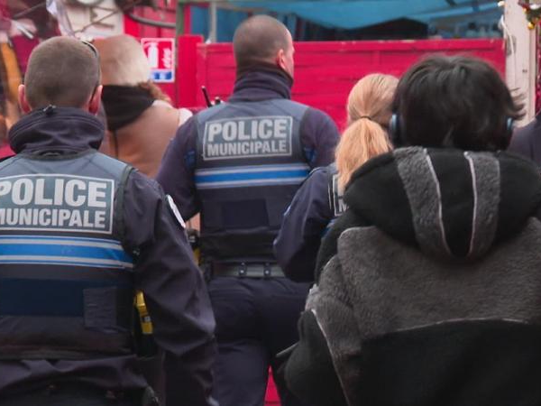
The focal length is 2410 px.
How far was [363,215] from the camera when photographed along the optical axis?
5.13m

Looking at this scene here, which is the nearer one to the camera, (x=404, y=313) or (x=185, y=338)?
(x=404, y=313)

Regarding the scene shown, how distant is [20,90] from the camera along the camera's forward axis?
24.9ft

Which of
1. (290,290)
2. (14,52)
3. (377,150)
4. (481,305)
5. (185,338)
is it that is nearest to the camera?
(481,305)

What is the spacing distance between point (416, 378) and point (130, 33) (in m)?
26.2

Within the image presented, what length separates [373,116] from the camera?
881 centimetres

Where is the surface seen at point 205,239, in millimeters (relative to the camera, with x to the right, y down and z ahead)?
(-287, 160, 10587)

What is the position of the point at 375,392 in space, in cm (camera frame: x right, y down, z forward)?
(22, 40, 512)

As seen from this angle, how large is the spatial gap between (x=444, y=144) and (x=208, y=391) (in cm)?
230

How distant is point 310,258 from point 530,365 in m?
4.27

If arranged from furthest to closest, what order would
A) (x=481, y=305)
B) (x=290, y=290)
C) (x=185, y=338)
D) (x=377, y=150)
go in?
(x=290, y=290) → (x=377, y=150) → (x=185, y=338) → (x=481, y=305)

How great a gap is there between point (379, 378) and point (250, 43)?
20.2 feet

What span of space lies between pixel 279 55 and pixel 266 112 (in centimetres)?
55

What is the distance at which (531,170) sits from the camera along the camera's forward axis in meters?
5.10

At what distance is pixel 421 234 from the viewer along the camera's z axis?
498 cm

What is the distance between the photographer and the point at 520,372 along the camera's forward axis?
5.02m

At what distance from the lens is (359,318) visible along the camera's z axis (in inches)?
200

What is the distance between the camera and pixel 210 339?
7.16 metres

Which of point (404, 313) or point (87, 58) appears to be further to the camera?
point (87, 58)

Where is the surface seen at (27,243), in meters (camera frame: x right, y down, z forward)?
(-0.69, 0.11, 6.87)

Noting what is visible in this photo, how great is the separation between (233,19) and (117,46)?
17377 mm

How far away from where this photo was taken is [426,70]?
17.2ft

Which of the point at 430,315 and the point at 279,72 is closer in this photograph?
the point at 430,315
